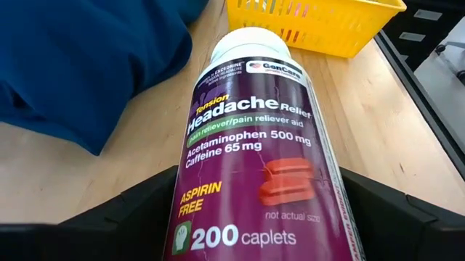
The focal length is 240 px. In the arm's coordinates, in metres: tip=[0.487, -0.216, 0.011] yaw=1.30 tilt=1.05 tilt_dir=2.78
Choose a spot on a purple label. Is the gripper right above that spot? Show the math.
Purple label: pixel (250, 151)
Where the gripper would land: (256, 173)
Offset right in the picture ≈ -0.012 m
Offset up in the picture ≈ -0.017 m (measured parallel to the ground, though from here the point appears above the landing spot)
Picture right, in the arm's axes = (cos(yaw), sin(yaw)) = (cos(1.30), sin(1.30)) = (0.267, 0.964)
Picture up, in the arm's axes = (-sin(yaw), cos(yaw)) = (-0.964, 0.267)
Move = offset right × picture right + offset up × picture up = -0.012 × (0.267, 0.964) + (-0.017) × (-0.964, 0.267) = (0.013, -0.016) m
Target = tip + move = (0.487, -0.216) + (0.013, -0.016) = (0.500, -0.232) m
Distance to move = √(0.013² + (-0.016)²) = 0.021 m
Lined up (within 0.02 m)? 0.021 ≥ 0.02, so no
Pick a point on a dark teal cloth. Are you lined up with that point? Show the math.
Dark teal cloth: pixel (80, 65)
Where the gripper would land: (256, 173)
Offset right in the picture ≈ -0.088 m
Offset up in the picture ≈ 0.041 m
Picture right, in the arm's axes = (cos(yaw), sin(yaw)) = (cos(1.30), sin(1.30)) = (0.267, 0.964)
Picture up, in the arm's axes = (-sin(yaw), cos(yaw)) = (-0.964, 0.267)
Move = offset right × picture right + offset up × picture up = -0.088 × (0.267, 0.964) + 0.041 × (-0.964, 0.267) = (-0.063, -0.074) m
Target = tip + move = (0.487, -0.216) + (-0.063, -0.074) = (0.424, -0.290) m
Distance to move = √((-0.063)² + (-0.074)²) = 0.097 m
Lined up (within 0.02 m)? 0.097 ≥ 0.02, so no
